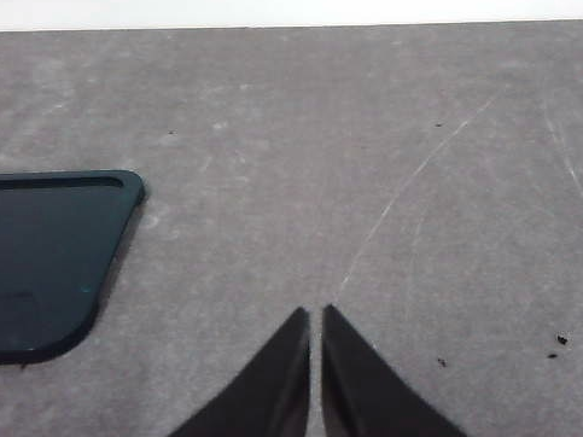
The camera sees pixel (243, 164) at a depth of 40.7 centimeters.
Of pixel (254, 333) and pixel (126, 182), the one in front from the camera's view is pixel (254, 333).
Depth-wise, of pixel (380, 229) and pixel (244, 360), the nearer is pixel (244, 360).
From the lens, pixel (382, 147) is about 42.3 centimeters away.
The estimated depth of pixel (529, 188) from the camera is 37.2 centimeters.
Pixel (243, 164) and pixel (126, 182) are 8.4 centimeters apart.
Measured point to point, pixel (254, 333) and pixel (380, 229) are 11.1 centimeters apart.
A string stretched from pixel (529, 188) to pixel (244, 360) would measure 23.4 centimeters.
